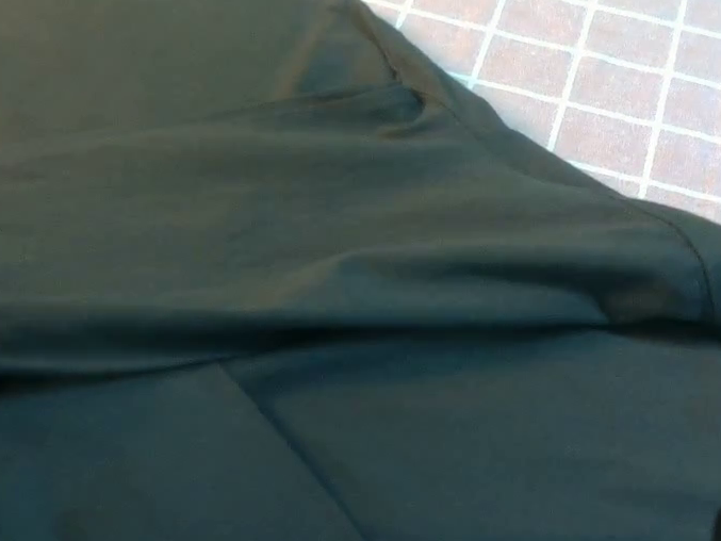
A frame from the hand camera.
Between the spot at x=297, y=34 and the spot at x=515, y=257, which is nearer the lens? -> spot at x=515, y=257
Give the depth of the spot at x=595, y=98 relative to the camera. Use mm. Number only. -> 511
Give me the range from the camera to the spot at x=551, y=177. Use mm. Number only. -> 463
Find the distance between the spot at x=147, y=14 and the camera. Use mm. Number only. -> 535
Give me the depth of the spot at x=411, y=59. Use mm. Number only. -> 513
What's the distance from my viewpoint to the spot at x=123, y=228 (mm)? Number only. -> 441
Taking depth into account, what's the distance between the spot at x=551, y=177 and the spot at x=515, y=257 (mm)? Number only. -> 63
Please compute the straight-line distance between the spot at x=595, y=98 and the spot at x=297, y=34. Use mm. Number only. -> 162
